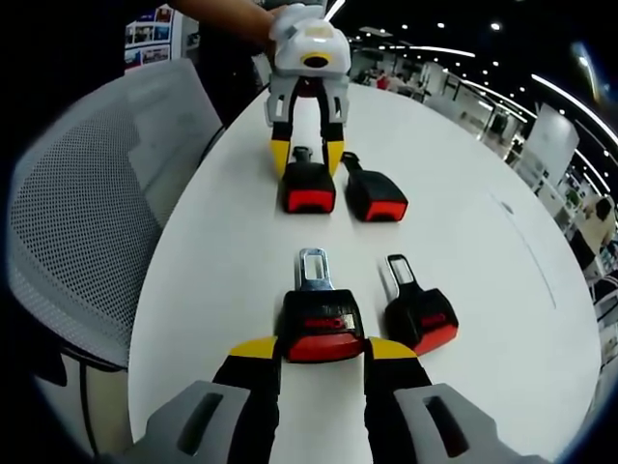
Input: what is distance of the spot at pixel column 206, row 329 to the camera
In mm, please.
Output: 127 millimetres
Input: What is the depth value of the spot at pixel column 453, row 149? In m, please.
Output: 0.489 metres
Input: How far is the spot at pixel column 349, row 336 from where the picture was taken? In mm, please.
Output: 109 millimetres
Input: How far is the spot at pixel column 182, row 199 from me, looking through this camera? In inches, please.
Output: 8.3 inches
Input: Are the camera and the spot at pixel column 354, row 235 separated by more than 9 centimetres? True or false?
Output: true
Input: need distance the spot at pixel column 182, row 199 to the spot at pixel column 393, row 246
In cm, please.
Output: 24.9 centimetres
